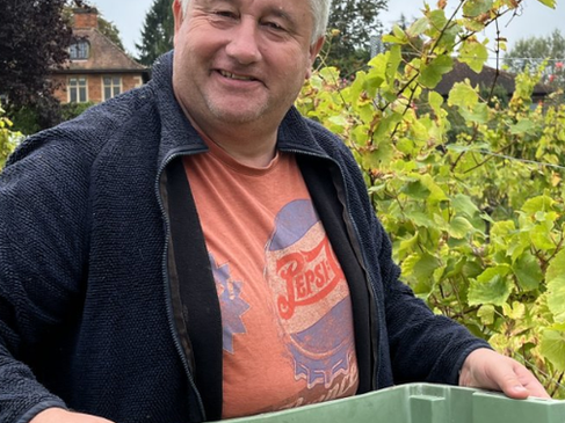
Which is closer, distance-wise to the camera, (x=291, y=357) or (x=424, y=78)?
(x=291, y=357)

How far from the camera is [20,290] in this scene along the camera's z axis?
1.36 metres

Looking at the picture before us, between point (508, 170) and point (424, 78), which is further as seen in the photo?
point (508, 170)

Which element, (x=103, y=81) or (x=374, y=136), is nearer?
(x=374, y=136)

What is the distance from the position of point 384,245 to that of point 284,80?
491 millimetres

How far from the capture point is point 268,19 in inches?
63.4

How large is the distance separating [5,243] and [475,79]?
2700 cm

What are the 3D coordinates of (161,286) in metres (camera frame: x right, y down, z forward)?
(-0.18, 0.11, 1.44)

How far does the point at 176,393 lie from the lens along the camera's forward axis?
4.79 feet

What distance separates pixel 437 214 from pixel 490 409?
4.84 feet

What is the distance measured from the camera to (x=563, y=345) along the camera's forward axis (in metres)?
2.07

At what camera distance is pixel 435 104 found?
3731mm

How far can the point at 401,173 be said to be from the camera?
2.95 metres

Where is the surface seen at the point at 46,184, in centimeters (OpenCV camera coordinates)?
(-35, -4, 142)

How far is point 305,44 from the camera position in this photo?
1688 mm

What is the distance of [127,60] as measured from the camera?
4847cm

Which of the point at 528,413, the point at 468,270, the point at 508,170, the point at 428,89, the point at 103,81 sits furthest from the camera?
the point at 103,81

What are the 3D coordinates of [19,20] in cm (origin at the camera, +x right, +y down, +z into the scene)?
(-665, -484, 2447)

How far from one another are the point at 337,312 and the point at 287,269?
0.13 meters

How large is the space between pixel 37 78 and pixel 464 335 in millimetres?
24582

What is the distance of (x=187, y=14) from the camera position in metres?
1.66

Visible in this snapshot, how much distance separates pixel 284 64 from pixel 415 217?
1311mm

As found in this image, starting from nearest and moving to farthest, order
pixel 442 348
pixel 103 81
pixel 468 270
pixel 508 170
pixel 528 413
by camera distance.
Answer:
1. pixel 528 413
2. pixel 442 348
3. pixel 468 270
4. pixel 508 170
5. pixel 103 81
